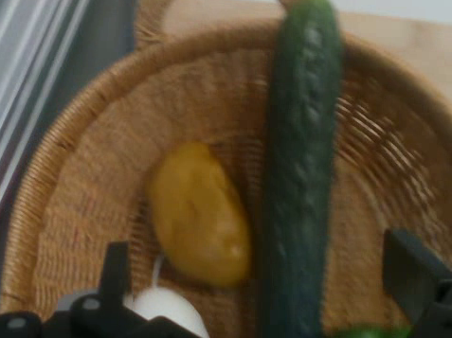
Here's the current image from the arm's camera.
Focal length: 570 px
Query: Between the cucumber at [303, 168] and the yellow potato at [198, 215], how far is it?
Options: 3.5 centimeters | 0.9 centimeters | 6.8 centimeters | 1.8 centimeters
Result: 6.8 centimeters
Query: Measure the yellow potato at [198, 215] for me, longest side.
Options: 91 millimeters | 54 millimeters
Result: 91 millimeters
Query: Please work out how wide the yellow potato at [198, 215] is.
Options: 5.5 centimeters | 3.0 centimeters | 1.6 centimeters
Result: 5.5 centimeters
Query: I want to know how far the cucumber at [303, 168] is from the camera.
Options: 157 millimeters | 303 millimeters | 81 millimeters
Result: 303 millimeters
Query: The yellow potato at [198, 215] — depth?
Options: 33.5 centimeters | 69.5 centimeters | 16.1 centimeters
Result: 33.5 centimeters
